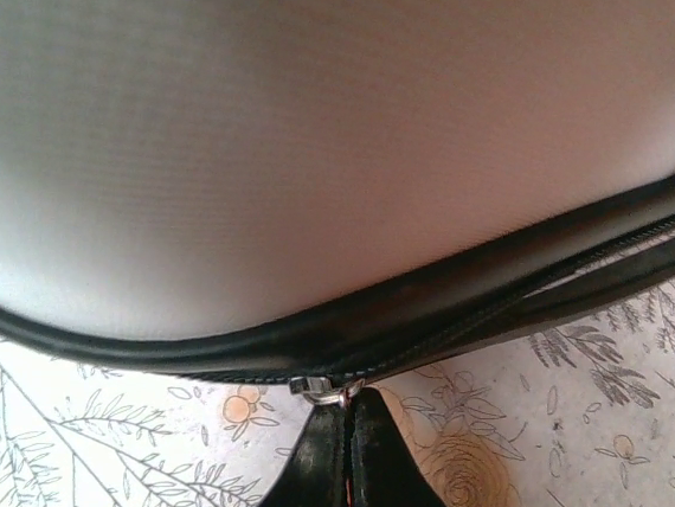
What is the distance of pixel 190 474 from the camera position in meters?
0.159

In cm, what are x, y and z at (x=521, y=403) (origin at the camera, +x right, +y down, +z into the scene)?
(7.7, 6.3, 19.1)

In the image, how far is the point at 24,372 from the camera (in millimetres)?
163

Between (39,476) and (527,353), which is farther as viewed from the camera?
(527,353)

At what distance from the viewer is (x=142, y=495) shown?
0.154m

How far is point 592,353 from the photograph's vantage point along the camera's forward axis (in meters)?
0.207

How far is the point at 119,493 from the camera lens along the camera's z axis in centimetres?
15.3

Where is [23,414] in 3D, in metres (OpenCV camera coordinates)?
(-0.109, 0.056, 0.158)

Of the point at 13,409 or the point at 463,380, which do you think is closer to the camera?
the point at 13,409

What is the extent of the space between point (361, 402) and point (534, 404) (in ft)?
0.454

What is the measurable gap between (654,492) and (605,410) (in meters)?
0.035

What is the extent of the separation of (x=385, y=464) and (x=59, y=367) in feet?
0.493

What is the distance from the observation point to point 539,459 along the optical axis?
0.183 m

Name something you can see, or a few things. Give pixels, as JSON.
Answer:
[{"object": "white shell", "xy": [312, 124]}]

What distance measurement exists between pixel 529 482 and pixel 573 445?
2.6 cm

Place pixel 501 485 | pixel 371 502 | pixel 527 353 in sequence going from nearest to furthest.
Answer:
1. pixel 371 502
2. pixel 501 485
3. pixel 527 353

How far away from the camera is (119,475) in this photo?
0.155m

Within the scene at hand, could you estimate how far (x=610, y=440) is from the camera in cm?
19.1
